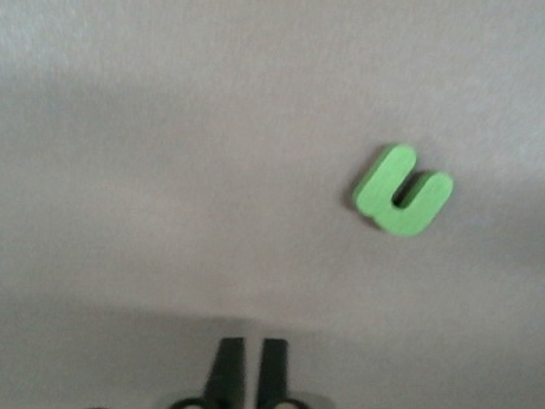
> Can you measure pixel 81,17 to pixel 225,347?
A. 15.5 inches
B. 2.1 inches
C. 8.0 inches
D. 4.1 inches
D
> how far away is pixel 158,218 from pixel 25,211
A. 1.6 inches
B. 0.8 inches
A
> Looking at this photo, what's the depth of pixel 183,219?
A. 9.3 inches
B. 6.6 inches
B
> i need the depth for pixel 215,320
A. 3.6 inches
B. 6.8 inches
C. 13.0 inches
B
> Looking at this photo, what's the depth of pixel 158,218?
A. 9.4 inches
B. 4.6 inches
C. 6.6 inches
C
